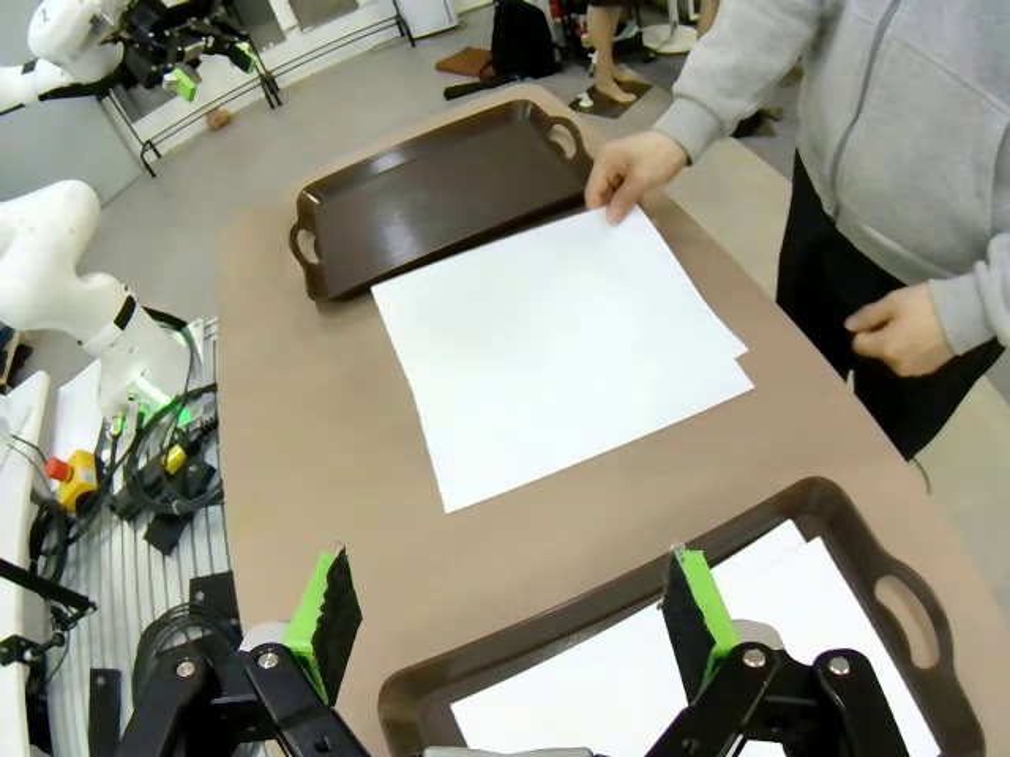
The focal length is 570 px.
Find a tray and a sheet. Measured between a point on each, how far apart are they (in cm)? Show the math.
Tray: pixel (475, 180), depth: about 74.0 cm
Sheet: pixel (559, 343), depth: about 55.8 cm
Offset across the image: about 26.0 cm
Depth offset = 74.0 - 55.8 = 18.2 cm
Straight-line distance = sqrt(offset across the image^2 + depth offset^2) = sqrt(26.0^2 + 18.2^2) = 31.7 cm
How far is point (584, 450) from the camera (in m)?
0.488
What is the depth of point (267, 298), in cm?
71.4
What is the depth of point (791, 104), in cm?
220.0
